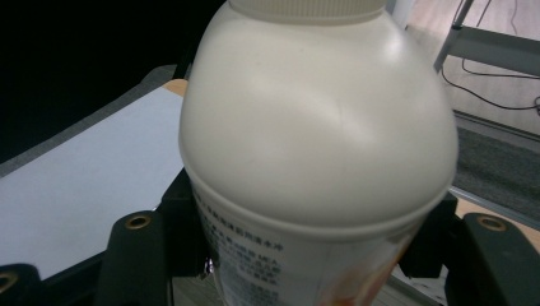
deeper of pixel 504,233 and pixel 115,200: pixel 115,200
depth of pixel 159,116 (inches): 17.5
pixel 148,116 depth (inches): 17.5
depth at pixel 513,111 (inches): 55.6
farther of pixel 456,70 and pixel 502,157: pixel 456,70
distance pixel 504,233 to pixel 115,200 (inches): 14.6
